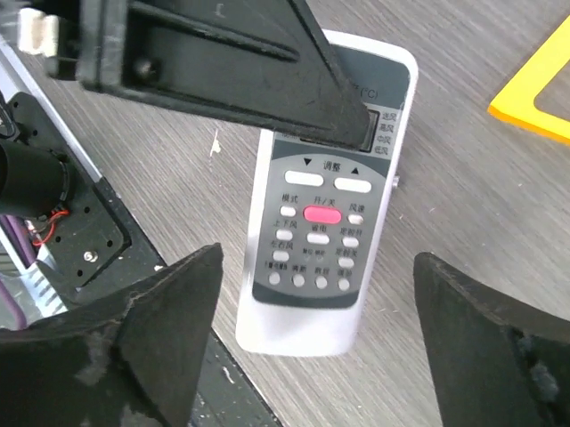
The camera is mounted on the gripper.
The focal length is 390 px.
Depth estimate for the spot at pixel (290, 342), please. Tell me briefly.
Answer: I'd say 16.1 centimeters.
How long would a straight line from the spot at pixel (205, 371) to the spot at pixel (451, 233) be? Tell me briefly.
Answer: Around 22.4 centimeters.
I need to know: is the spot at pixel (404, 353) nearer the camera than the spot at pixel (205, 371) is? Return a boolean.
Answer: True
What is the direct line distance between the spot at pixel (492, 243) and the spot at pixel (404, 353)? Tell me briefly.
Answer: approx 10.1 centimeters
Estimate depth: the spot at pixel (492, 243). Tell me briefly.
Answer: The camera is 25.7 centimeters from the spot at pixel (492, 243).
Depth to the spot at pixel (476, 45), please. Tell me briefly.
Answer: Depth: 27.2 centimeters.
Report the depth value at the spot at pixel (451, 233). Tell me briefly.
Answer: Depth: 26.7 centimeters.
